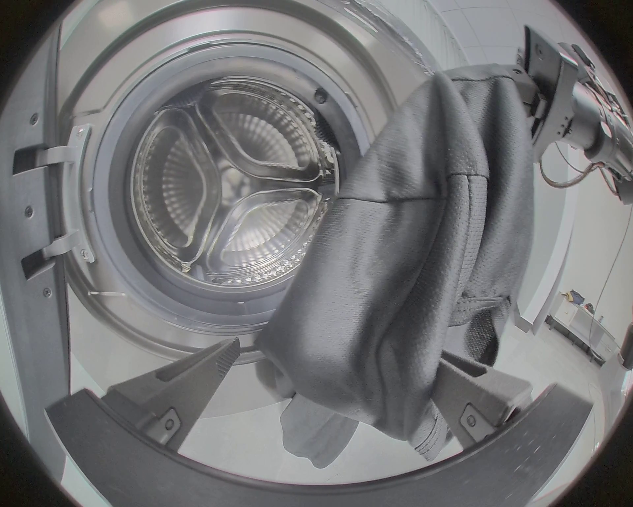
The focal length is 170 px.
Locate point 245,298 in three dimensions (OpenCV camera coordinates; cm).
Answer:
(-11.6, 7.4, 26.1)

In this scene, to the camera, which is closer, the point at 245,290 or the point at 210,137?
the point at 245,290

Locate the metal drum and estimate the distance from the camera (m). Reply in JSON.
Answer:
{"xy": [224, 191], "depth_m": 0.375}

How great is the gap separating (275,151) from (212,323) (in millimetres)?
427

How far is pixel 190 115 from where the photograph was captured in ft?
0.897

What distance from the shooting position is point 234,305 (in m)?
0.240

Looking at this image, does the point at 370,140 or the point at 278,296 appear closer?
the point at 370,140

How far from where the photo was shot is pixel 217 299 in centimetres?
23.3

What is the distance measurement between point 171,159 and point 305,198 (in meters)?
0.381

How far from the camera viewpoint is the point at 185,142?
297mm

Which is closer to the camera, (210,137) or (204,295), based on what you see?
(204,295)

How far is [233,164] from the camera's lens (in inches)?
14.14

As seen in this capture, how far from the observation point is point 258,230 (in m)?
0.471

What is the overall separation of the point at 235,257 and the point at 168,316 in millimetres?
329

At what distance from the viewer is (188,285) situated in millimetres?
209

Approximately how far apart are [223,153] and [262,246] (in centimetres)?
27.1

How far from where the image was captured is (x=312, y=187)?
506 mm

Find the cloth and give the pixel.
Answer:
(408, 250)

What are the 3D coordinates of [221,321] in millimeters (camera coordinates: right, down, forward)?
(-120, 87, 190)
